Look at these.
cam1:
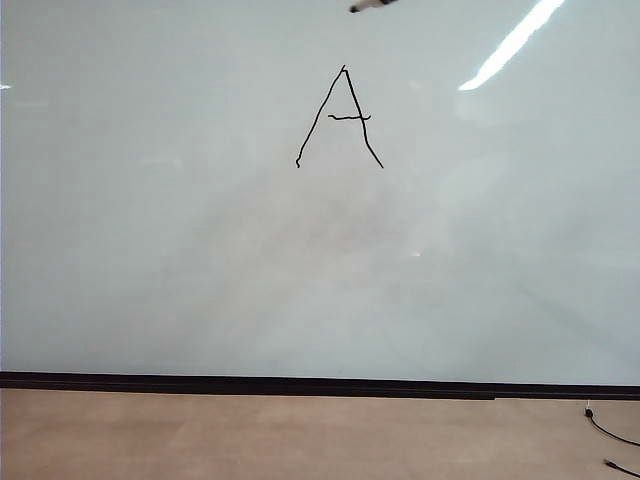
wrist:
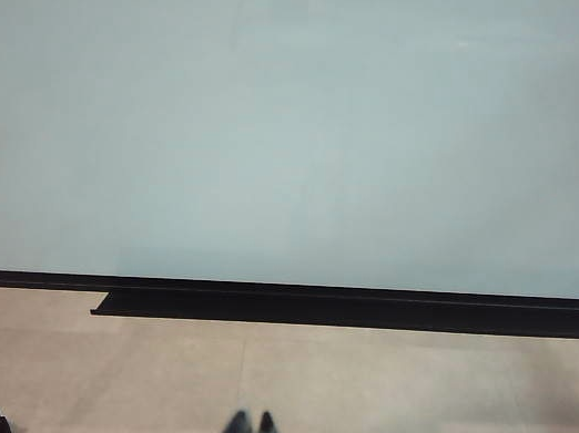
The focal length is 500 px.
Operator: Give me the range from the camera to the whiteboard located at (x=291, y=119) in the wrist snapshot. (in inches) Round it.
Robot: 21 inches.
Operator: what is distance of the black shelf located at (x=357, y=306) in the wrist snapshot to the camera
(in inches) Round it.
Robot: 24 inches.
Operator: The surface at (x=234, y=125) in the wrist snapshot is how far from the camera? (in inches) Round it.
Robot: 22 inches.
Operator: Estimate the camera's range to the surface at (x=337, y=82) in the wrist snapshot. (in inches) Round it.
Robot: 21 inches.
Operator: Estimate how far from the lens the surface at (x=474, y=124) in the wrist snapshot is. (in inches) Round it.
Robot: 21 inches.
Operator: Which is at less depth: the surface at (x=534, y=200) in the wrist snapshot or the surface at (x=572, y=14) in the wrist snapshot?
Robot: The surface at (x=572, y=14) in the wrist snapshot.
